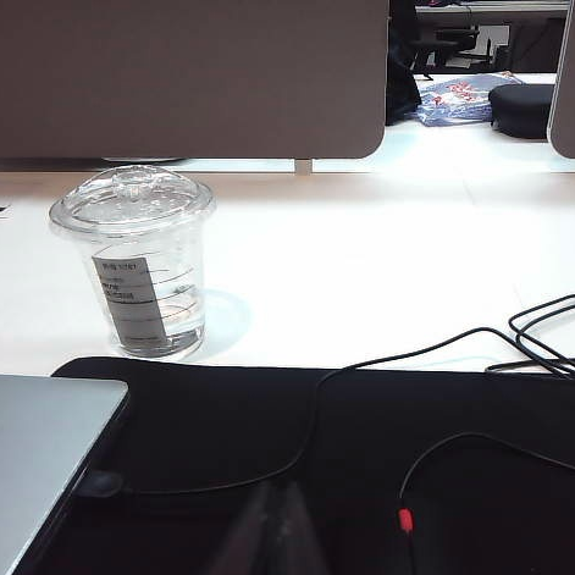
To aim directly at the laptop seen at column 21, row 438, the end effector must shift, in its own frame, down.
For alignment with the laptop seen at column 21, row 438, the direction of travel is left.
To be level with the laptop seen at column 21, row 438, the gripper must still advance 14 cm.
